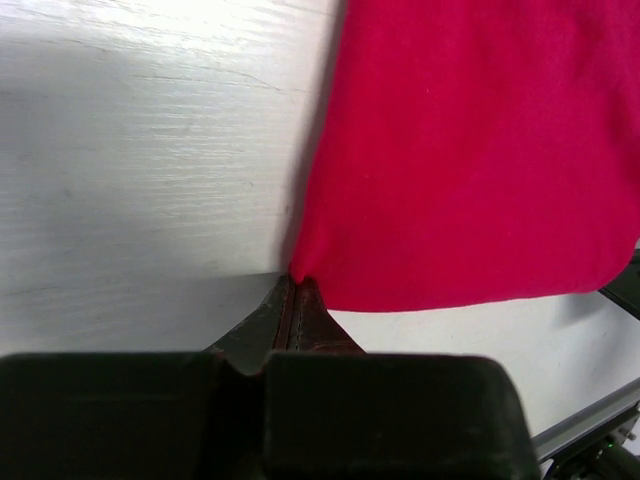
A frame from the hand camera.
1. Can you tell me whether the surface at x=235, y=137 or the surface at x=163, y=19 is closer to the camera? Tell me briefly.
The surface at x=163, y=19, by the look of it.
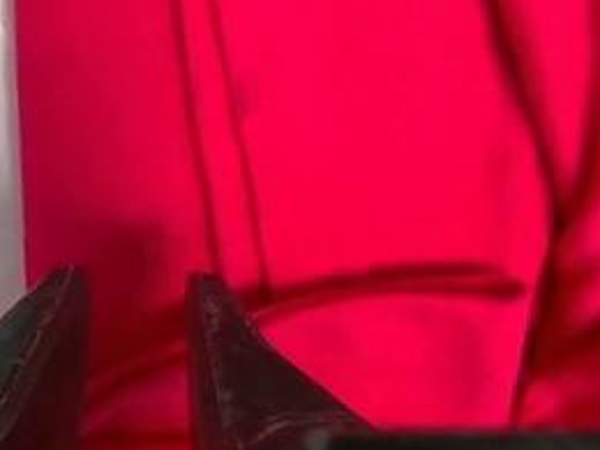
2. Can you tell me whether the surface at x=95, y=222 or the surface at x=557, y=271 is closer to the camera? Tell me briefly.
The surface at x=95, y=222, by the look of it.
